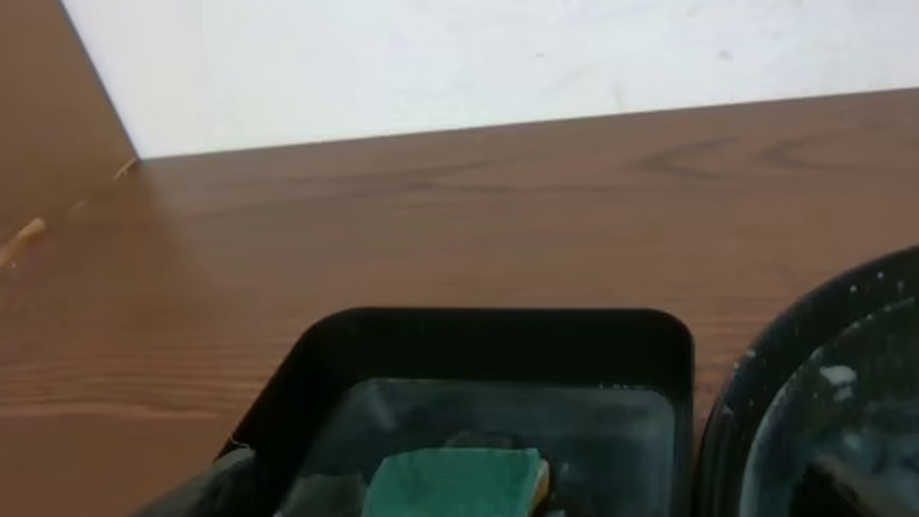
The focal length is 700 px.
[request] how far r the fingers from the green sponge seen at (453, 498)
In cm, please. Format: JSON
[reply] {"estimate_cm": 17.3}
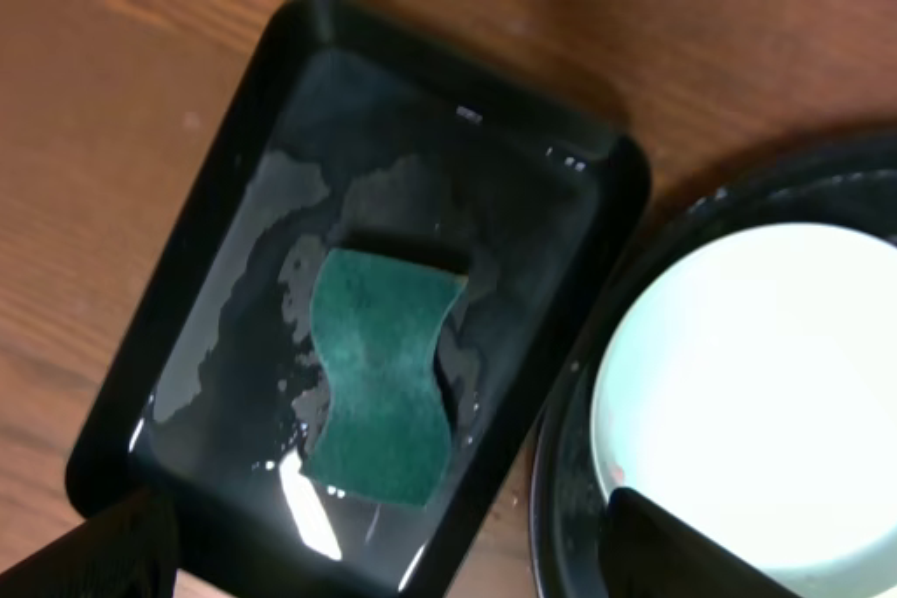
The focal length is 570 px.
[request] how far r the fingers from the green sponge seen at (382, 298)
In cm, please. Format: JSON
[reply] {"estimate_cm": 17.2}
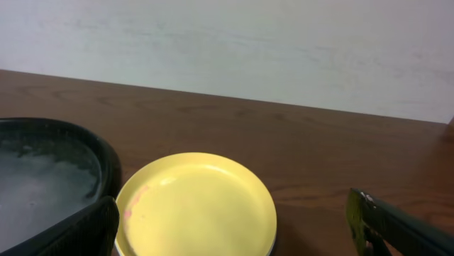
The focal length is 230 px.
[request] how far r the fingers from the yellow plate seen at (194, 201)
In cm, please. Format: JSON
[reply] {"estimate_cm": 22.0}
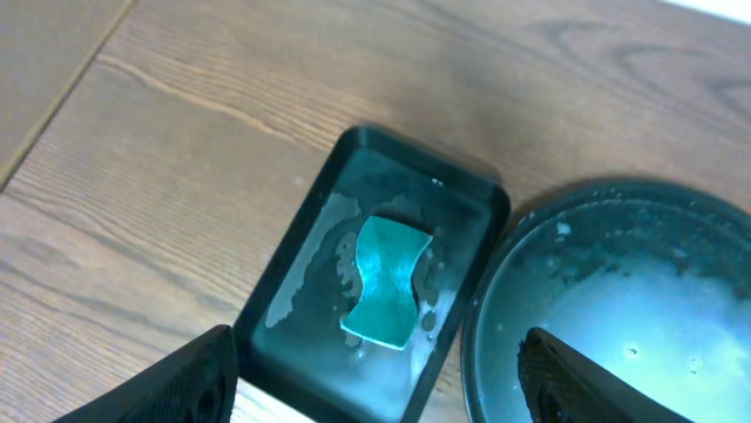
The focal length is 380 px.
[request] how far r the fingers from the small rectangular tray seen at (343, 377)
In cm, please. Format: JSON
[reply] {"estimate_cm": 30.8}
